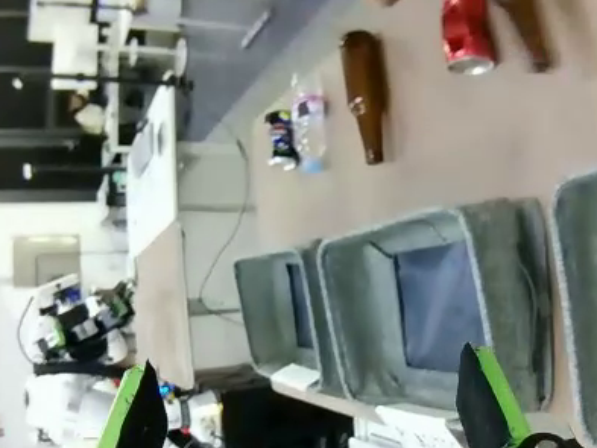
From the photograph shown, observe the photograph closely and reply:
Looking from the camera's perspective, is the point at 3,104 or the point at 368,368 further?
the point at 3,104

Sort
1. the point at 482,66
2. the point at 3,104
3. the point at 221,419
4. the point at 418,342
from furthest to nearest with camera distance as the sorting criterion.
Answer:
the point at 3,104, the point at 221,419, the point at 418,342, the point at 482,66

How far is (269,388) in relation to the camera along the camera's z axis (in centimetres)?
191.6

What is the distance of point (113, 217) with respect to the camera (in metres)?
5.811

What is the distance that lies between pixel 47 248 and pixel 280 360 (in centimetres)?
515.9

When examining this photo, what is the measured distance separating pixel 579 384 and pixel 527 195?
22.0cm

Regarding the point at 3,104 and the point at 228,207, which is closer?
the point at 228,207

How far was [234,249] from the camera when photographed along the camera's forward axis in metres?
3.021

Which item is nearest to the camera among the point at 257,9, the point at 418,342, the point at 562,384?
the point at 562,384

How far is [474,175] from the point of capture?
0.609 meters

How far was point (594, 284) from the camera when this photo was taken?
40.2 cm

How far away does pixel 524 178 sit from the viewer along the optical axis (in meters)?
0.542

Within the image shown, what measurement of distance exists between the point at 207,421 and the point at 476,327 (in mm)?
1486

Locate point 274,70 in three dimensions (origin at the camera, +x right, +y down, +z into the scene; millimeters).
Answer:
(-142, -905, 3192)

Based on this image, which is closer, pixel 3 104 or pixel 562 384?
pixel 562 384

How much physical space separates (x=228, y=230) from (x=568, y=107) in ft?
8.651

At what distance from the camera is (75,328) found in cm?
73.8

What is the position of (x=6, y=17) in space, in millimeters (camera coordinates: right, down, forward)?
(-3037, -2186, 4984)

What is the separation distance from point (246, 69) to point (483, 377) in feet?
12.127

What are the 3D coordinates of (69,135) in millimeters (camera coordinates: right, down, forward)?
(-2429, -947, 5508)

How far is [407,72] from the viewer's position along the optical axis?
2.334ft

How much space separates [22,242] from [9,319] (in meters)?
0.829

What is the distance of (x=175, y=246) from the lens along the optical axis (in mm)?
2039
